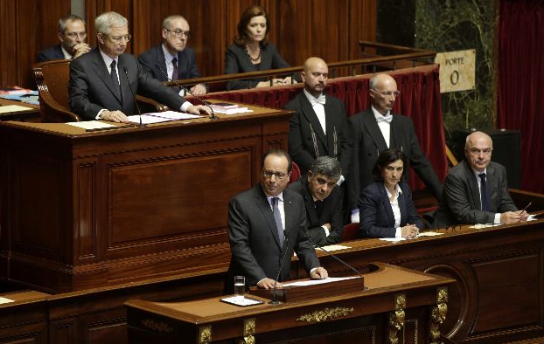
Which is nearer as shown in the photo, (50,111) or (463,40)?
(50,111)

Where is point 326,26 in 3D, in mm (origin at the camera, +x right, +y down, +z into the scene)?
(444, -1183, 22969)

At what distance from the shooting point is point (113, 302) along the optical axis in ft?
46.8

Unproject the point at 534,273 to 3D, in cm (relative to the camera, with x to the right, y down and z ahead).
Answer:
(160, 62, 1717)

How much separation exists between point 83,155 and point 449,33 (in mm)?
9242

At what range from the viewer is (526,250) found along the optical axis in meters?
17.1

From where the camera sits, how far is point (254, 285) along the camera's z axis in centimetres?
1350

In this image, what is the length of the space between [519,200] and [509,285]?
215 centimetres

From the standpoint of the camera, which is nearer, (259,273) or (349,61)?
(259,273)

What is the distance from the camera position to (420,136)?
819 inches

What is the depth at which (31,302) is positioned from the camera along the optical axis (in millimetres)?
13789

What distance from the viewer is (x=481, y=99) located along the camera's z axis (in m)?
23.8

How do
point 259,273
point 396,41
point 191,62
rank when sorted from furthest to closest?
point 396,41, point 191,62, point 259,273

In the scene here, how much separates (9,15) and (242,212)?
5.94 metres

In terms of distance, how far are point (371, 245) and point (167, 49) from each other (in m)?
3.79

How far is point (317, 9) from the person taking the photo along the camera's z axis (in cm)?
2281

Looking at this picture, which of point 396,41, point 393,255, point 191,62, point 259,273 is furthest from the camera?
point 396,41

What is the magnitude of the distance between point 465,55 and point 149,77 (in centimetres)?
819

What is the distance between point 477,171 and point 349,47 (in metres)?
6.24

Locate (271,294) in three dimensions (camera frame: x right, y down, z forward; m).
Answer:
(0.00, 0.57, 13.21)

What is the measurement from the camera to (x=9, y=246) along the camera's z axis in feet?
48.9

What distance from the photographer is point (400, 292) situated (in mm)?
13664

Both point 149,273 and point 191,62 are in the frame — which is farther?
point 191,62
